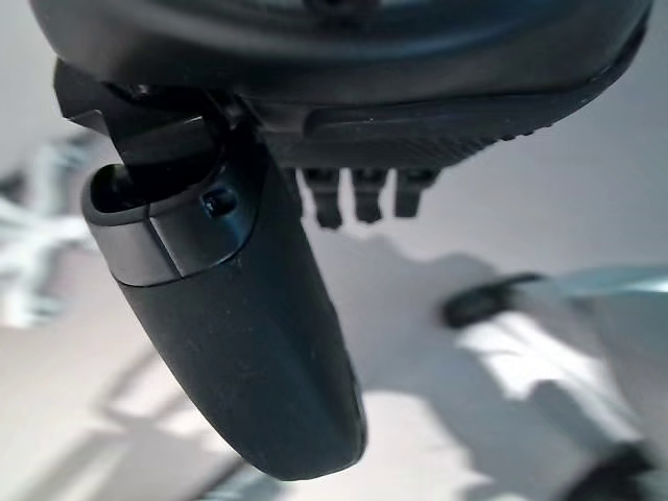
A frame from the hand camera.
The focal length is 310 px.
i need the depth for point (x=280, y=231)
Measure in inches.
2.4 in
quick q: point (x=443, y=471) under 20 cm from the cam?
no
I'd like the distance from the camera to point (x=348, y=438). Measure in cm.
9.4 cm
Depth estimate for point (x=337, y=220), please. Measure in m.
0.163 m
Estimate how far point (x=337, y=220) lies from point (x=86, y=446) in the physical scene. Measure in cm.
87.9 cm
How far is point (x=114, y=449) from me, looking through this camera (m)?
0.682 m
